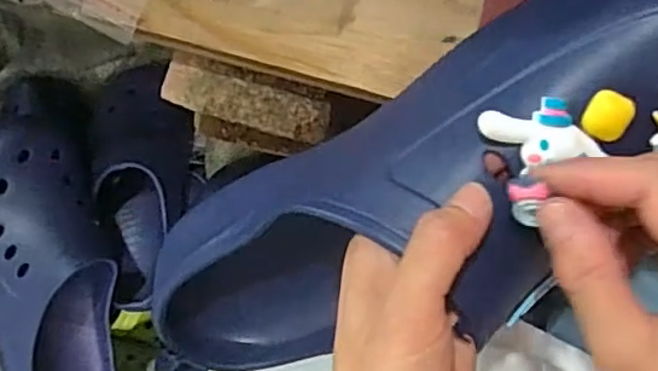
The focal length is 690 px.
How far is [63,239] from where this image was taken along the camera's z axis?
0.699 m

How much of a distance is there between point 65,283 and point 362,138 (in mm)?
488

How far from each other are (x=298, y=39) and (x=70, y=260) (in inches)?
16.42

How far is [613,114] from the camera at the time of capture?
25.5cm

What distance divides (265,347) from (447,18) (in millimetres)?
200

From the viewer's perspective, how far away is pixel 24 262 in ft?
2.269

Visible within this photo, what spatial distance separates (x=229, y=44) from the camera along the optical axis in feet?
1.279

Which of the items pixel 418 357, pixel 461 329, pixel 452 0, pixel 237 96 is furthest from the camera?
pixel 237 96

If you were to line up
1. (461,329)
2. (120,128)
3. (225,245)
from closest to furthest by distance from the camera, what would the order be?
(461,329)
(225,245)
(120,128)

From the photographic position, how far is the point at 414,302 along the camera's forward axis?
0.226 meters

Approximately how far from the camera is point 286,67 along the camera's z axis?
15.04 inches

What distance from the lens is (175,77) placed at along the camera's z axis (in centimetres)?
42.6

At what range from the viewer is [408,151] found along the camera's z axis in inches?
10.66

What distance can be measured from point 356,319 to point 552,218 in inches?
2.99

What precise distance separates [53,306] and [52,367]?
0.068 meters

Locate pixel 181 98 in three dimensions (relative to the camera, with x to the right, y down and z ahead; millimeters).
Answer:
(-88, -53, 426)

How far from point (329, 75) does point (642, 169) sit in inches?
7.71

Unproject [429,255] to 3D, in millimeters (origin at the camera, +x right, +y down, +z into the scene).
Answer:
(34, 23, 231)

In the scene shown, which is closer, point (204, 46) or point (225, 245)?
point (225, 245)

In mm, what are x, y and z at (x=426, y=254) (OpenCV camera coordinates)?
(33, 23, 232)

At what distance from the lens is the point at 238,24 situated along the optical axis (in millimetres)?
386

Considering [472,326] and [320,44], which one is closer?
[472,326]

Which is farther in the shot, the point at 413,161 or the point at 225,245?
the point at 225,245
